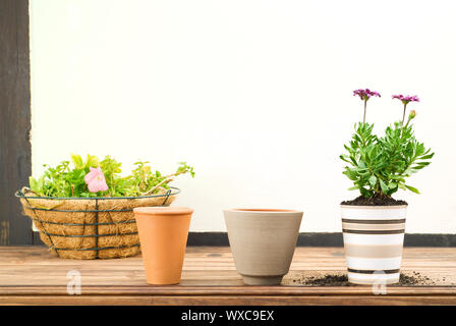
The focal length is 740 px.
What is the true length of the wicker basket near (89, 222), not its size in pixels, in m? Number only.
0.27
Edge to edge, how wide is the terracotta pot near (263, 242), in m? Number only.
0.12
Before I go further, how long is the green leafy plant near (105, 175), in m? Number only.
0.32
